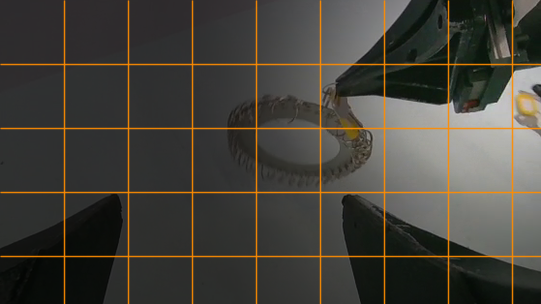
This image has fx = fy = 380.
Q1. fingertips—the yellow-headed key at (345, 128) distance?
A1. 7.9 in

